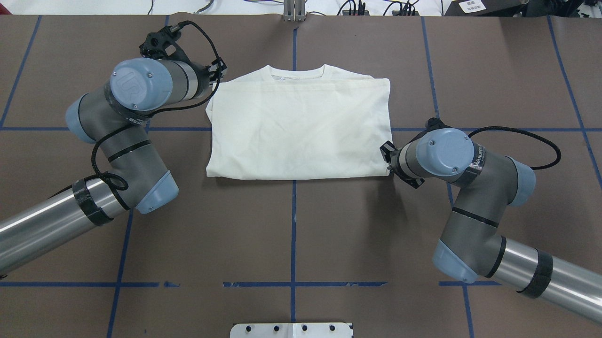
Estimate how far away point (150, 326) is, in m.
0.724
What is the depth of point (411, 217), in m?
0.818
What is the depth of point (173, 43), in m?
0.617
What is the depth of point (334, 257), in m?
0.783
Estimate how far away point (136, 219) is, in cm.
80.6
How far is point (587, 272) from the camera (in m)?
0.496
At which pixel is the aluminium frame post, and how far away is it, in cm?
(294, 10), 99.3 cm
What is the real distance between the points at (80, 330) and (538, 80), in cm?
135.4
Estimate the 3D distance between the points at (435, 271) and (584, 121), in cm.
62.7
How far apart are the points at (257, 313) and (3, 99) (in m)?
0.922
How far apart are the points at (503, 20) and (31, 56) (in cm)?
144.9
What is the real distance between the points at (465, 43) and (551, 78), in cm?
26.5
